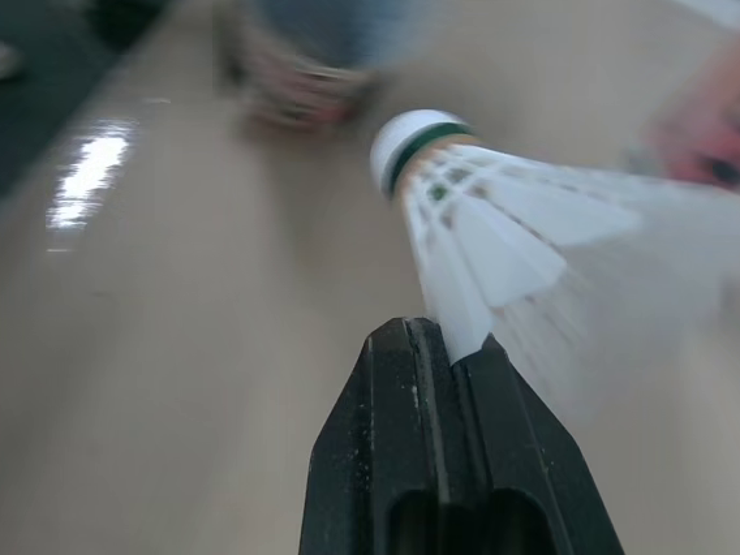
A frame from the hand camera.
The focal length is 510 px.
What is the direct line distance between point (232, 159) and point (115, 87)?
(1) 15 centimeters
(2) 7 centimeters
2
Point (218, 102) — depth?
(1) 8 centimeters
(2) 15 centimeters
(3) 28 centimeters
3
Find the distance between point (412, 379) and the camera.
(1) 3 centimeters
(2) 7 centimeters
2
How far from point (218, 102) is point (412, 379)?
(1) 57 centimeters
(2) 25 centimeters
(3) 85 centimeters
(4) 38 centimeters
2
